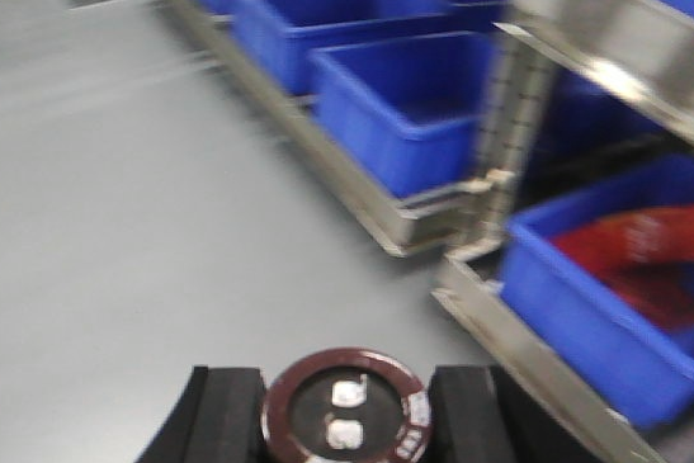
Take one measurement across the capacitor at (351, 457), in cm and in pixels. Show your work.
Physical span: about 2.7 cm
Endpoints: (269, 457), (423, 457)
Span in pixels = 423 - 269 = 154 px
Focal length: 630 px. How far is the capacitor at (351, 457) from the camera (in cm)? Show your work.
Distance = focal length * physical span / span in pixels = 630 * 2.7 / 154 = 11.0 cm
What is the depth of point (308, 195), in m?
1.704
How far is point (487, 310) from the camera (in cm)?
107.7
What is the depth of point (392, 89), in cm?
141.6
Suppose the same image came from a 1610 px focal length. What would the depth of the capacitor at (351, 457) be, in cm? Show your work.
Distance = focal length * physical span / span in pixels = 1610 * 2.7 / 154 = 28.2 cm
